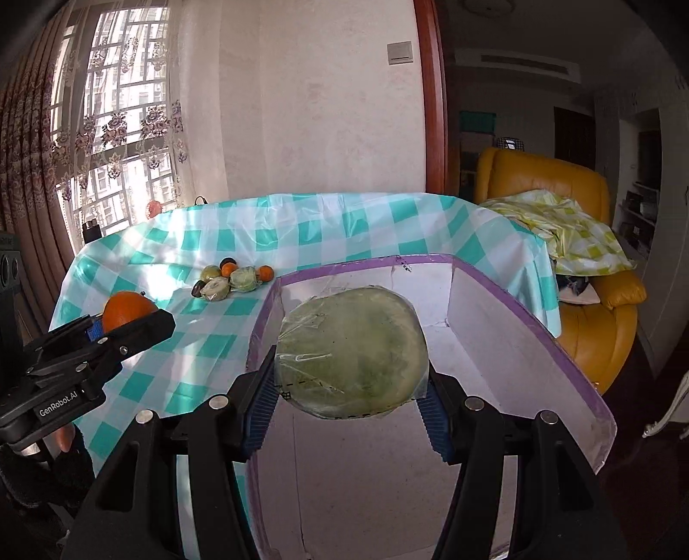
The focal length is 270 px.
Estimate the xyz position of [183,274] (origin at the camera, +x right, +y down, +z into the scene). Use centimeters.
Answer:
(-39.4, -2.9, 55.7)

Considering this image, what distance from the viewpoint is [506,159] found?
1.084 m

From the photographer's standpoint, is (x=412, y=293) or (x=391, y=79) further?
(x=391, y=79)

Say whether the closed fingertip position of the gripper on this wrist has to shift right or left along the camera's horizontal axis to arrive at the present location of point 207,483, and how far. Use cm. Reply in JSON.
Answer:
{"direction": "left", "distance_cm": 3.3}

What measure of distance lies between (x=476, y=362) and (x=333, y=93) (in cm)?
96.9

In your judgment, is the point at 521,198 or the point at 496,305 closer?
the point at 496,305

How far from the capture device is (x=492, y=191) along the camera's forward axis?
1.159 meters

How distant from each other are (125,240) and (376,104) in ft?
2.874

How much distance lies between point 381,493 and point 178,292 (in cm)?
56.7

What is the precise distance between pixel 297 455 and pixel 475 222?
1.257 feet

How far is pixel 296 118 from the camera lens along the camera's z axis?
92.0 centimetres

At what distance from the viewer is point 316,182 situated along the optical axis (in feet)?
3.341

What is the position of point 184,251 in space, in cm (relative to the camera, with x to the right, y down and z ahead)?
(-40.0, -8.6, 56.8)

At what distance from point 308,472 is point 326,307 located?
0.194 metres

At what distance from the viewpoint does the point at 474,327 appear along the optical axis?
0.313m

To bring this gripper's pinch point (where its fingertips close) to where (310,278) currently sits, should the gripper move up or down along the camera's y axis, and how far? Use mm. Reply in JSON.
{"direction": "up", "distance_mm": 48}

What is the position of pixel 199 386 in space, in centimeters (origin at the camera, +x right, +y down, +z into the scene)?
(-19.7, 13.3, 29.9)

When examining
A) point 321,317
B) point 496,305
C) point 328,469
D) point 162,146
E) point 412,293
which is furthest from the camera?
point 162,146

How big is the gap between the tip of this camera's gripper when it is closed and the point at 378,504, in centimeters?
16.4

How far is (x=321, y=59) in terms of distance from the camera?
736mm

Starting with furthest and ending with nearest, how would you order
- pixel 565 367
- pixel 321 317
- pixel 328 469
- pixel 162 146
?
pixel 162 146
pixel 328 469
pixel 565 367
pixel 321 317

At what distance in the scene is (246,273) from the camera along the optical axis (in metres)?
0.518

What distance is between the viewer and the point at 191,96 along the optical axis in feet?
2.847

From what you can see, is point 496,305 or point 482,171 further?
point 482,171

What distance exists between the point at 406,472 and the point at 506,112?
14.550 ft

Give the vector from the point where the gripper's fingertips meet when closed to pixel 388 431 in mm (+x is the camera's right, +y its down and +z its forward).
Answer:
(43, 114, 114)

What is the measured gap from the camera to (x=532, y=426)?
0.198 ft
